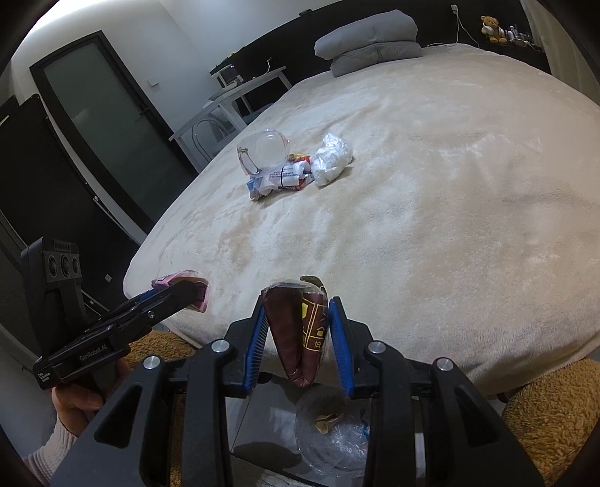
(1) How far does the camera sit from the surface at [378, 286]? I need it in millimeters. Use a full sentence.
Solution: The distance between the lens and the surface at [378, 286] is 194 millimetres.
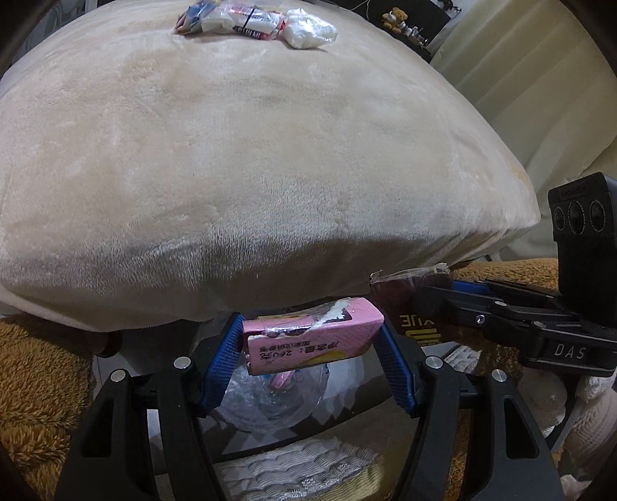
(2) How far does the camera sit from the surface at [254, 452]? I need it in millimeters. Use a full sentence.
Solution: The distance between the lens and the surface at [254, 452] is 388 millimetres.
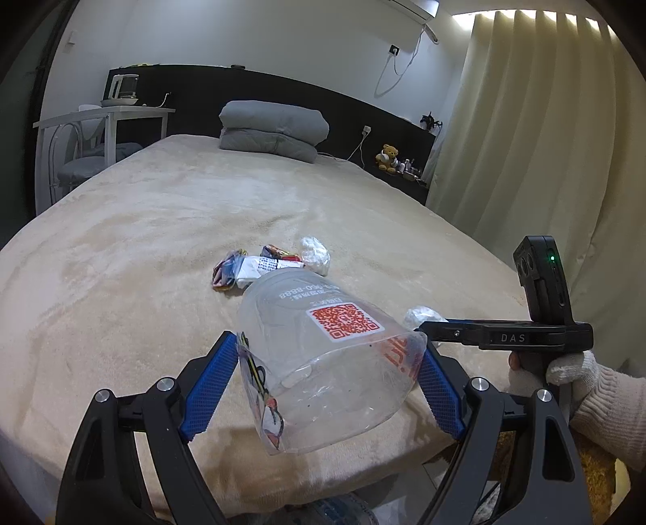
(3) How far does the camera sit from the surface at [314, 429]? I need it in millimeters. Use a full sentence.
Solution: The distance between the lens and the surface at [314, 429] is 88 millimetres.
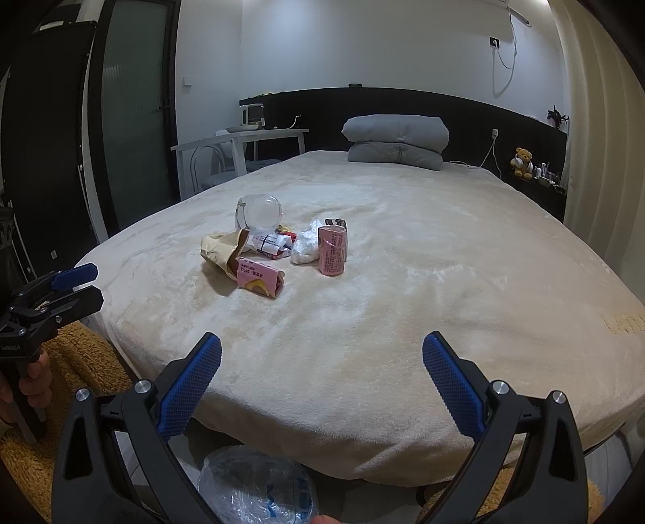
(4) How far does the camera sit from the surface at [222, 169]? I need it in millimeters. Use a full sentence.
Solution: The distance between the lens and the surface at [222, 169] is 1771 millimetres.
